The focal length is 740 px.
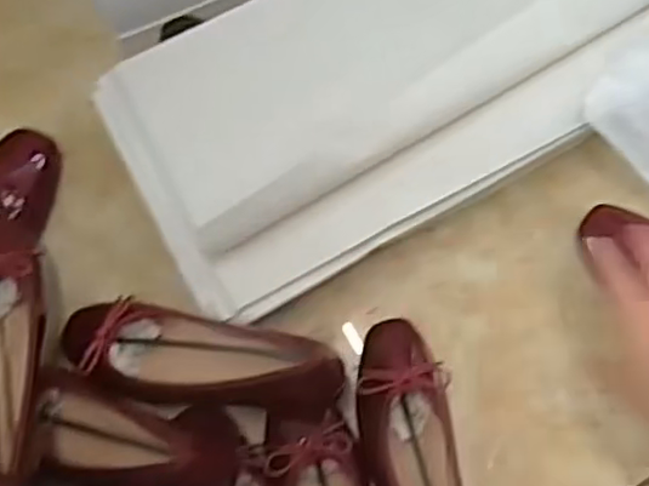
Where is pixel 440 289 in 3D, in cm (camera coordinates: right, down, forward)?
(10.9, 4.1, 68.0)

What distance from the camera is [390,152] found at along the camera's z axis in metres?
0.632

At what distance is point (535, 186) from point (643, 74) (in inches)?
5.69

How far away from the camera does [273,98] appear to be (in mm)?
648

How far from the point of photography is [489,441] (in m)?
0.646

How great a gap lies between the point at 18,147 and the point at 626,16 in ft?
1.888

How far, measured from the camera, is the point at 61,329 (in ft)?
2.306

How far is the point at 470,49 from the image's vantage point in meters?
0.625

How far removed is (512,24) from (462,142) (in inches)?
4.50

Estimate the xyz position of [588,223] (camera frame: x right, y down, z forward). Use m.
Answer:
(0.244, -0.018, 0.658)

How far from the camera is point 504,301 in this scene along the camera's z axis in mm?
672

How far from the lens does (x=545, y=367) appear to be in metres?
0.649

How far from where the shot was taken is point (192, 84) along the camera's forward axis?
686 mm

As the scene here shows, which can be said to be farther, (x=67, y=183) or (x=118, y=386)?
(x=67, y=183)

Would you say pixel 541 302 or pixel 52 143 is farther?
pixel 52 143

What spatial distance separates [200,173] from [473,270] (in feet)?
0.845

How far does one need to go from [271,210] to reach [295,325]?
113 mm

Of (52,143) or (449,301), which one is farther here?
(52,143)

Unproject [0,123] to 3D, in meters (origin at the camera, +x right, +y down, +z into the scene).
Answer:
(-0.315, -0.123, 0.794)

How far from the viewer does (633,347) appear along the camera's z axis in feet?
1.557

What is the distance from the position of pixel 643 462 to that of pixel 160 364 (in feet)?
1.390
